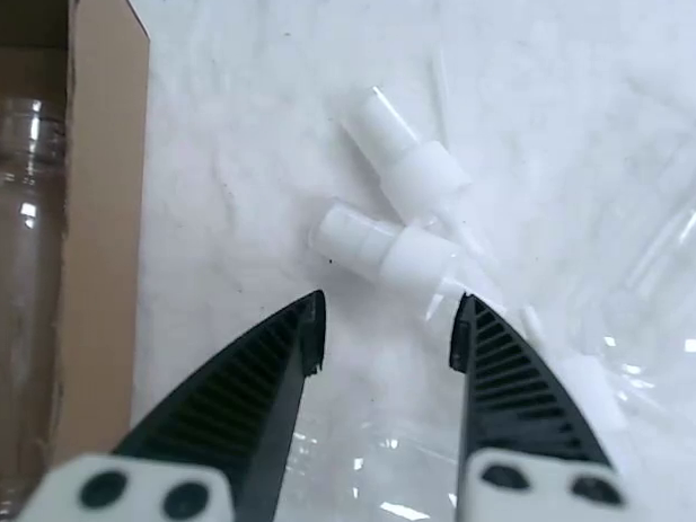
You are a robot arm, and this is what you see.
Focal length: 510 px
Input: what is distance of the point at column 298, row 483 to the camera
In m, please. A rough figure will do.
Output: ~0.16m
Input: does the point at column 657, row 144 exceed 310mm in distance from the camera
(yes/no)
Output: No
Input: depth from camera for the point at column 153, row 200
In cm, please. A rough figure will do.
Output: ~17cm
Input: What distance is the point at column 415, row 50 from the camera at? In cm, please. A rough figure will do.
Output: ~18cm
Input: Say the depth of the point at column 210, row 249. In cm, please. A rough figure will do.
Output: ~17cm
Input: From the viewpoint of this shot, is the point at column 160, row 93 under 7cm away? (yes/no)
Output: No
